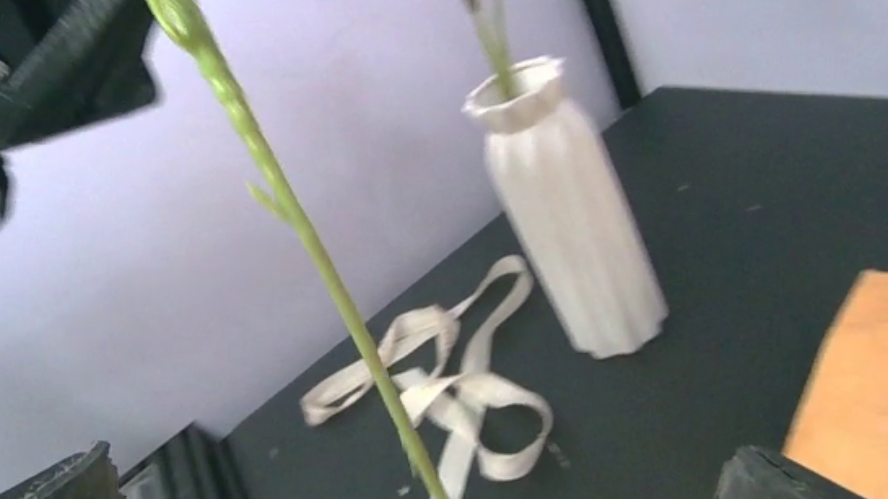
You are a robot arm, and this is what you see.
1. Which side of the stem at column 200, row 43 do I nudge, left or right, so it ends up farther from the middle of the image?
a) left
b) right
b) right
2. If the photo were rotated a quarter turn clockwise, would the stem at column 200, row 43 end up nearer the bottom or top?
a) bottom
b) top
b) top
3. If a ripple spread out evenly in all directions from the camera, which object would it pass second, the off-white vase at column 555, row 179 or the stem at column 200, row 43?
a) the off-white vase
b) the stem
a) the off-white vase
